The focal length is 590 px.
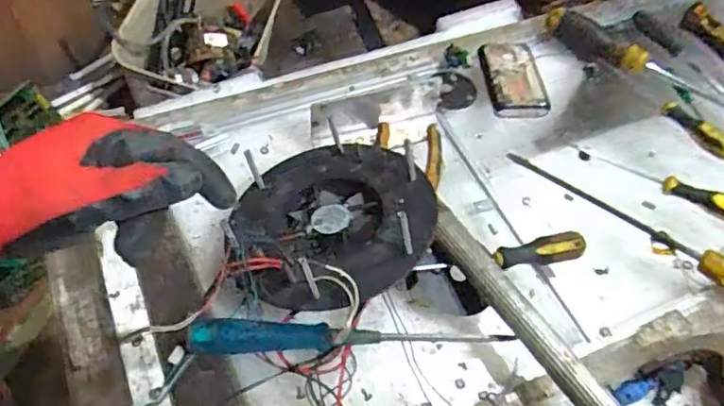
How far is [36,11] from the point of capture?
89.5 centimetres

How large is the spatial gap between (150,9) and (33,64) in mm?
221

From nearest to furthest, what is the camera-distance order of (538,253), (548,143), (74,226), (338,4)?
(74,226) → (538,253) → (548,143) → (338,4)

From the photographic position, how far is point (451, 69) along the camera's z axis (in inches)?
25.75

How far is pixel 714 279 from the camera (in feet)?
1.700

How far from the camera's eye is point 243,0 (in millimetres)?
1020

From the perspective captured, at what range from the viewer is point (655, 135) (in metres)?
0.618

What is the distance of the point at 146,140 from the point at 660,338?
0.423 meters

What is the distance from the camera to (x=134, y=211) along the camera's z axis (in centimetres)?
33.4

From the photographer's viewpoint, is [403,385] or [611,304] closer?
[403,385]

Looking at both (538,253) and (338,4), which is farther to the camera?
(338,4)

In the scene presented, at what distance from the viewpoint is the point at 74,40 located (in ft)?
3.092

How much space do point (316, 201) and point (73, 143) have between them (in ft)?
0.719

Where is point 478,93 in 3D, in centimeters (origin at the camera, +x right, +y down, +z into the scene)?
(12.4, -11.7, 62.9)

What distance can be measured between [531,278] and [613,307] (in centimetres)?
7.3

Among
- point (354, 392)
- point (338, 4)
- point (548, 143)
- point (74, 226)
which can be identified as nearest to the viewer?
point (74, 226)

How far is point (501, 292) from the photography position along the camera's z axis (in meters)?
0.439

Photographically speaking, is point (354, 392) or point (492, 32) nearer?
point (354, 392)

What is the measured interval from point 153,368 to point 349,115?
0.937ft

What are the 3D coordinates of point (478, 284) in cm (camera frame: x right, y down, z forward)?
(9.0, 6.3, 45.5)

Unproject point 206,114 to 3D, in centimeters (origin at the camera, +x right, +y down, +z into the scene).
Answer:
(-15.5, -8.8, 58.8)

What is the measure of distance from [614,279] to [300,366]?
283 millimetres

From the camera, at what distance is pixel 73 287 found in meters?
0.481
